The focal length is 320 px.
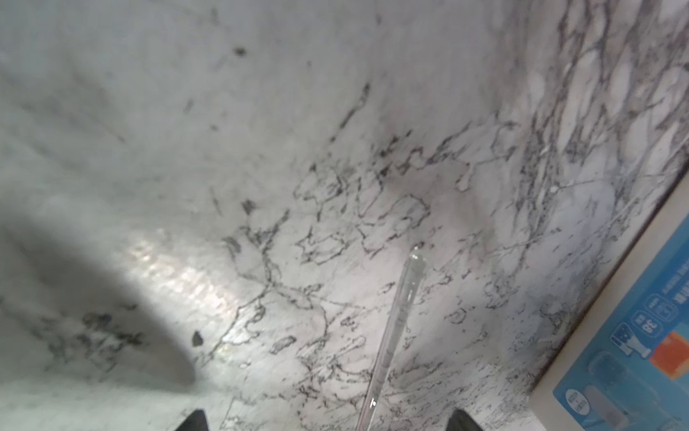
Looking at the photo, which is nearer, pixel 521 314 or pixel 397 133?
pixel 397 133

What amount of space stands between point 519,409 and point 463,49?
0.364 meters

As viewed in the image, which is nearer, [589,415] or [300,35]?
[300,35]

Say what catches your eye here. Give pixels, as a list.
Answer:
- long thin clear stick [395, 319]

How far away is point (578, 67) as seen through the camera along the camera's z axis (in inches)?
4.20

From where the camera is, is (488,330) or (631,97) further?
(488,330)

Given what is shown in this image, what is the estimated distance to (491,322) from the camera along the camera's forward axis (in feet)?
0.572

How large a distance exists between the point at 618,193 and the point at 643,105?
47 millimetres

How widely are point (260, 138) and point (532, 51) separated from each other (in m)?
0.077

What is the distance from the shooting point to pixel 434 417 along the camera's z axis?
213 mm

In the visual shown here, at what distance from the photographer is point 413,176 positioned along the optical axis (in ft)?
0.311

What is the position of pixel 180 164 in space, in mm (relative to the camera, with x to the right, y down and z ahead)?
(-32, -9, 63)

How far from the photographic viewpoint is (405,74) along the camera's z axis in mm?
78

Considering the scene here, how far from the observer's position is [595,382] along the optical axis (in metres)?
0.237

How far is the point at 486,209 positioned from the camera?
121 millimetres

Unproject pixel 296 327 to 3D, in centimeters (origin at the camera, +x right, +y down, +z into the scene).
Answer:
(-1.6, 3.5, 10.2)

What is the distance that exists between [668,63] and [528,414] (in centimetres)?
35.8

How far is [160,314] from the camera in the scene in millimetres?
75
